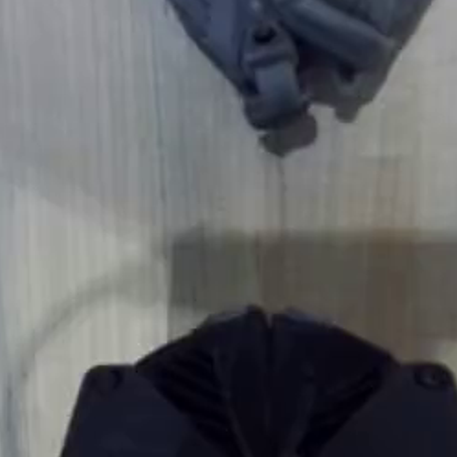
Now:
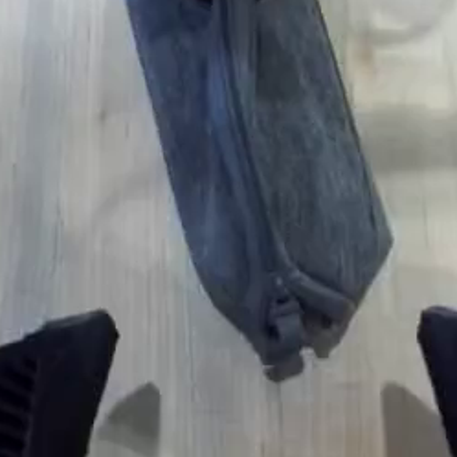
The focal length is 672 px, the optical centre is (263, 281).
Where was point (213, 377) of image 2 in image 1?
[190, 145]
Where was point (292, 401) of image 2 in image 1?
[300, 182]
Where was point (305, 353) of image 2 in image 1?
[319, 113]
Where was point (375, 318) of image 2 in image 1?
[431, 60]
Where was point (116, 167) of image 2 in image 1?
out of view
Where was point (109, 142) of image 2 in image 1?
out of view
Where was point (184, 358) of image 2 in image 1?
[148, 118]
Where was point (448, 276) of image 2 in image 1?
out of view
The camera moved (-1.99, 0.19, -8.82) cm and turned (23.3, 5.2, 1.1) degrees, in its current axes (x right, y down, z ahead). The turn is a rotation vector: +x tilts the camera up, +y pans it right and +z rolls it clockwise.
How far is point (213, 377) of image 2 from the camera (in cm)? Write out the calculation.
Same point in image 1: (190, 145)
Lens distortion: small
Without the rotation = (190, 145) rotated by (-23.3, -5.2, -1.1) degrees = (126, 424)
Disparity in x = 126 − 213 = -87 px
Pixels from centre = 126 − 263 = -137 px
Depth = (focal length × move right − pixels from centre × move ahead) / disparity = (672 × (-1.99) − (-137) × (-8.82)) / (-87) = (-1337.28 − 1208.34) / (-87) = -2545.62 / (-87) = 29.3 cm
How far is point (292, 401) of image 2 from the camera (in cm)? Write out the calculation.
Same point in image 1: (300, 182)
Lens distortion: small
Without the rotation = (300, 182) rotated by (-23.3, -5.2, -1.1) degrees = (239, 460)
Disparity in y = 460 − 401 = 59 px
Pixels from centre = 460 − 281 = 179 px
Depth = (focal length × move down − pixels from centre × move ahead) / disparity = (672 × 0.19 − 179 × (-8.82)) / 59 = (127.68 − (-1578.78)) / 59 = 1706.46 / 59 = 28.9 cm
